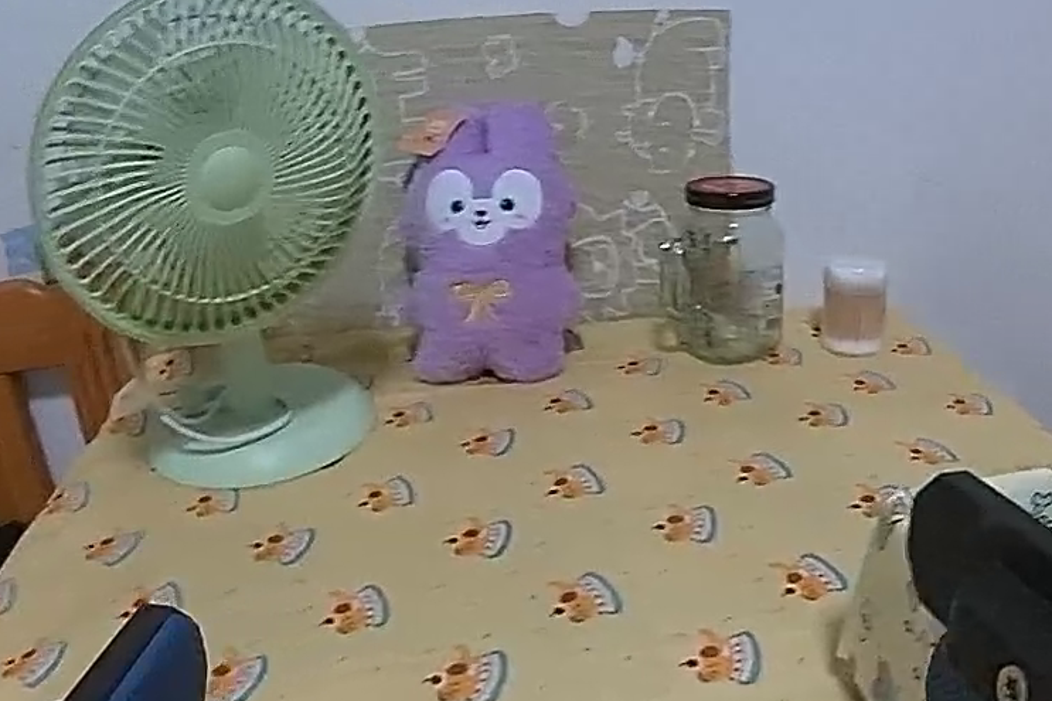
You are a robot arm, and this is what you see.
If the gripper traveled in a straight line from the camera to each object, which trip would be shorter, the green desk fan at (213, 197) or the small cup at (853, 306)?
Options: the green desk fan | the small cup

the green desk fan

For someone facing the lens head-on, which arm, left or right, would have to reach across their body to touch the small cup at (853, 306)?
Options: right | left

right

If this photo were rotated 90 degrees counterclockwise, would the green desk fan at (213, 197) end up above or below the small cup at (853, 306)?
Options: above | below

below

For the purple plush rabbit at (489, 261) and the green desk fan at (213, 197) to be equally far from the camera by moving only the green desk fan at (213, 197), should the green desk fan at (213, 197) go toward the camera or away from the camera?
Options: away from the camera | toward the camera

away from the camera

If you're looking at the green desk fan at (213, 197) in the image and want to look at the purple plush rabbit at (489, 261) next, which way do you shift your gaze, left or right?
Options: left | right

right

